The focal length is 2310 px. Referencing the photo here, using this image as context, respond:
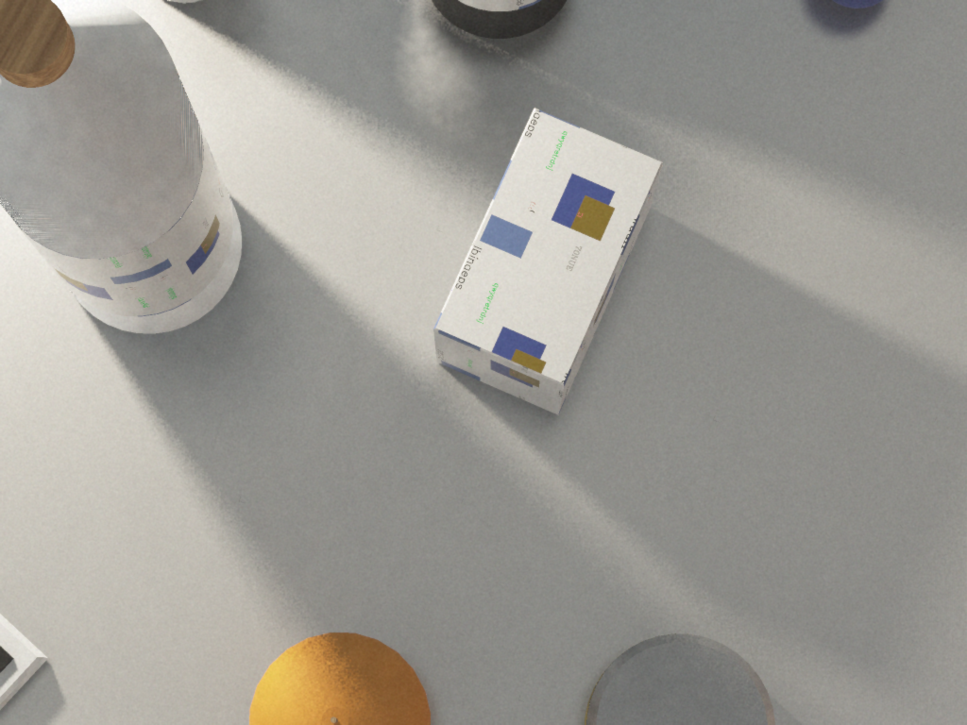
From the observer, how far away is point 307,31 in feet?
3.711

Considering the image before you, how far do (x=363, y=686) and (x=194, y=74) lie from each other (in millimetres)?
321

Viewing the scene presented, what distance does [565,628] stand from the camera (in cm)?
107.7

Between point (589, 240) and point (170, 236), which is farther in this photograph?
point (589, 240)

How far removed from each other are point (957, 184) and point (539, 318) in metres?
0.235

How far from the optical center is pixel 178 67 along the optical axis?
3.700 feet

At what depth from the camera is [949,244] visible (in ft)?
3.645

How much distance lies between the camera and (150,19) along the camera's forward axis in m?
1.132

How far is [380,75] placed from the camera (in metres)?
1.127

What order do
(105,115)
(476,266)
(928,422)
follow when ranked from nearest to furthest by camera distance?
(105,115), (476,266), (928,422)

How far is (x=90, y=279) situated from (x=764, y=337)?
324 mm

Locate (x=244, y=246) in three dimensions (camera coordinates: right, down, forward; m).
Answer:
(-0.115, -0.056, 1.111)

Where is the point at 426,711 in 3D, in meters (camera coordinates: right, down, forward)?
(-0.025, 0.155, 1.022)

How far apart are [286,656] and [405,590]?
81 millimetres

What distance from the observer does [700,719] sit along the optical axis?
3.392ft

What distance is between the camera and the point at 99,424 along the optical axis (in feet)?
3.591

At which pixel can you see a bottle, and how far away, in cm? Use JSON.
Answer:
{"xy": [111, 165], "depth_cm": 86.4}

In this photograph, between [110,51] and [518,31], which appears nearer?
[110,51]
